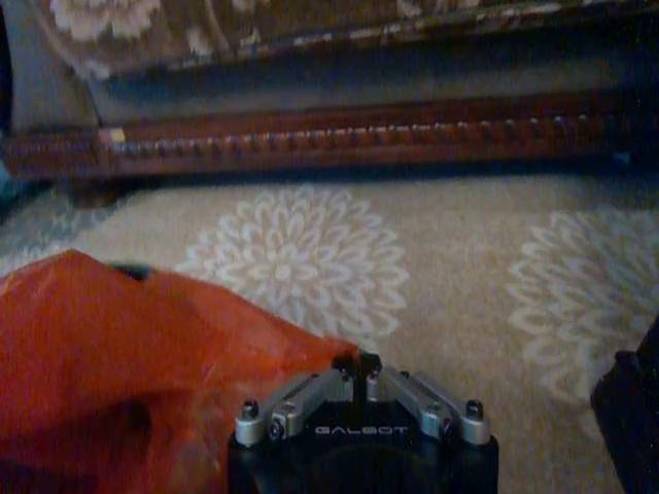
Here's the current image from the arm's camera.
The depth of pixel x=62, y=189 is 0.87 metres.
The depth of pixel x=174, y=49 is 0.52 metres.
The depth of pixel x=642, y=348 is 0.35 metres.
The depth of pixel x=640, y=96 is 0.55 metres.
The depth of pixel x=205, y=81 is 0.63 metres.
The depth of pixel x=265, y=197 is 0.78 metres.
